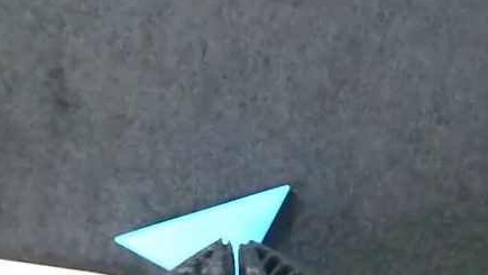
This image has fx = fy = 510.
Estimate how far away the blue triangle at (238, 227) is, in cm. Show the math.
True size ≈ 4.2 cm
Edge pixels: (142, 258), (291, 211)
Size in pixels = sqrt((291 - 142)^2 + (258 - 211)^2) = 156 px
Distance from the camera = focal length * true size / size in pixels = 510 * 4.2 / 156 = 13.7 cm
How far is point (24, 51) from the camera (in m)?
0.143
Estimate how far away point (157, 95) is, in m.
0.141
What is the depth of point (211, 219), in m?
0.135
